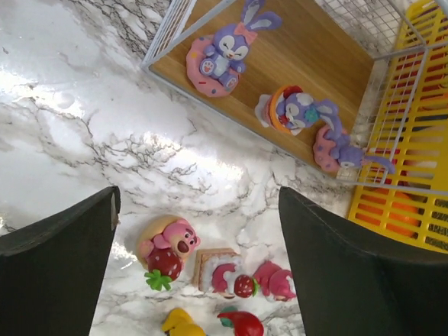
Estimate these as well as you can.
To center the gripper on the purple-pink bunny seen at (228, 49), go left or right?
Right
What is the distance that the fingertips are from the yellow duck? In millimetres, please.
220 mm
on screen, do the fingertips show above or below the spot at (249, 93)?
Below
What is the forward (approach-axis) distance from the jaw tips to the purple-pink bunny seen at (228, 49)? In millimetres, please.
173 mm
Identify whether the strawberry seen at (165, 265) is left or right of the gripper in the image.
Left
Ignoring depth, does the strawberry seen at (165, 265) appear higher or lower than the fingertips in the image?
Lower
